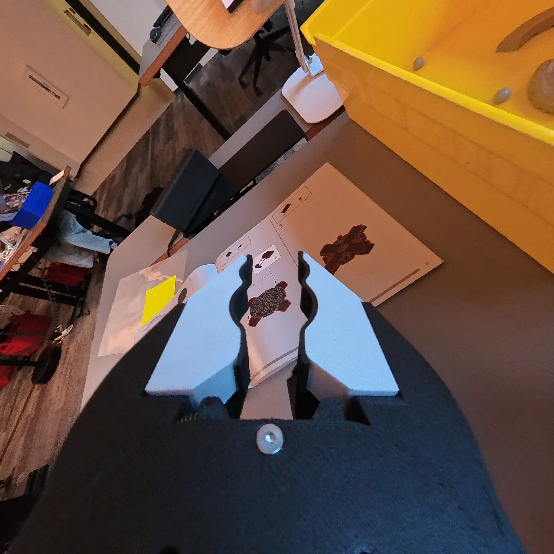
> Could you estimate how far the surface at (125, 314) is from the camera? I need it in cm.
~42.1 centimetres
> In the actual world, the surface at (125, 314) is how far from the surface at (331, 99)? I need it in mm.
~477 millimetres
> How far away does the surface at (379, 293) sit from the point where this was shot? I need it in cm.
~19.0 centimetres
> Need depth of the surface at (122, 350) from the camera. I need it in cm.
~38.1 centimetres
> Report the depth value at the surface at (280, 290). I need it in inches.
~9.6 inches
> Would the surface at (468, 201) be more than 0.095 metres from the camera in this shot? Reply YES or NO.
YES
